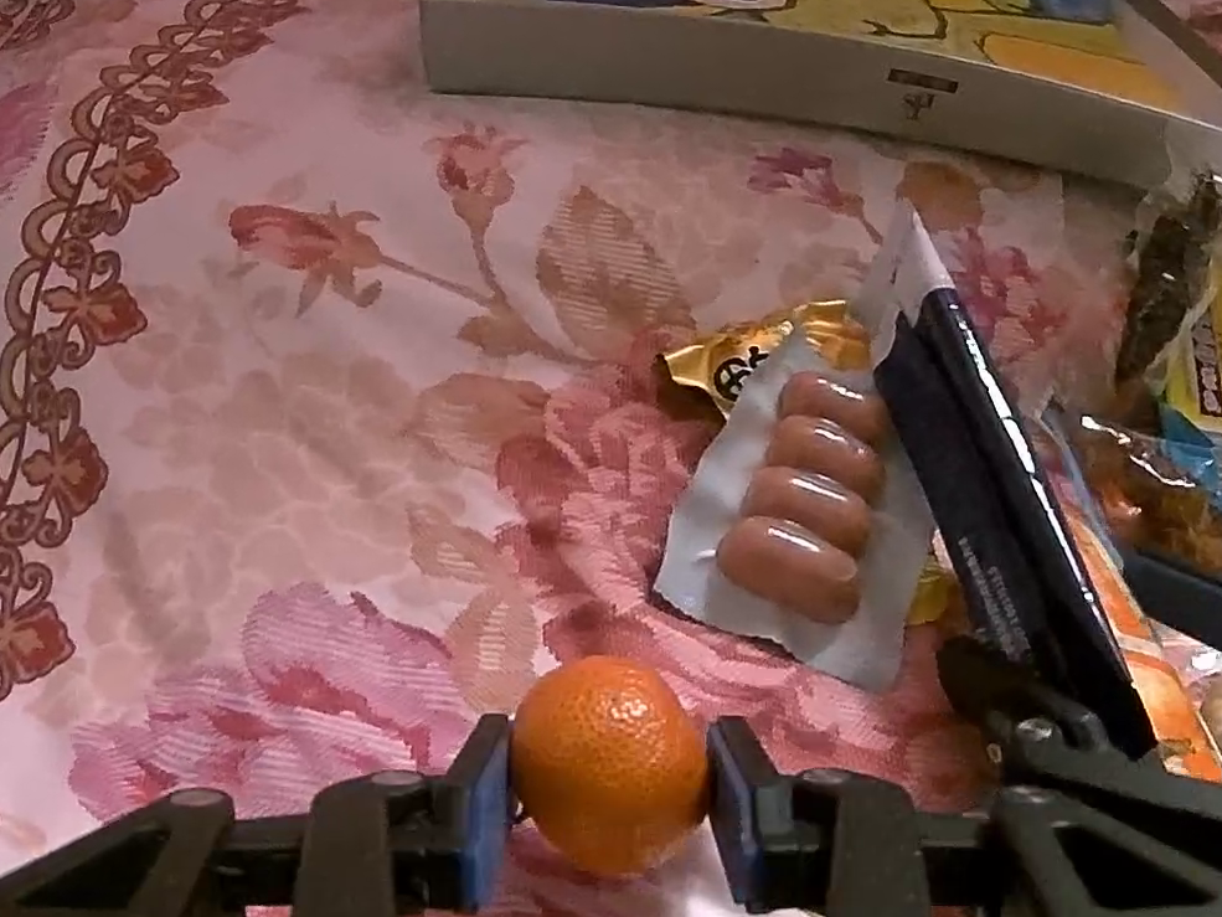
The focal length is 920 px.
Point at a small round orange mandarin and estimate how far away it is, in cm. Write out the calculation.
Location: (608, 779)
Opposite edges: (536, 682), (679, 847)
Size in the image = √((679 - 536)² + (847 - 682)²) = 218 px
Actual size ≈ 3.5 cm
Distance from the camera = focal length · actual size / size in the image = 920 · 3.5 / 218 = 14.8 cm
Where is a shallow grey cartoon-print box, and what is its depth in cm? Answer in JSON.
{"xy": [854, 67], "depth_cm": 27.1}
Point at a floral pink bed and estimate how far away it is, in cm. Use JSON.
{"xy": [108, 400], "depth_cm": 22.3}
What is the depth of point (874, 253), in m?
0.282
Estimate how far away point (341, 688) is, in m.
0.195
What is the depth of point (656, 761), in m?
0.138
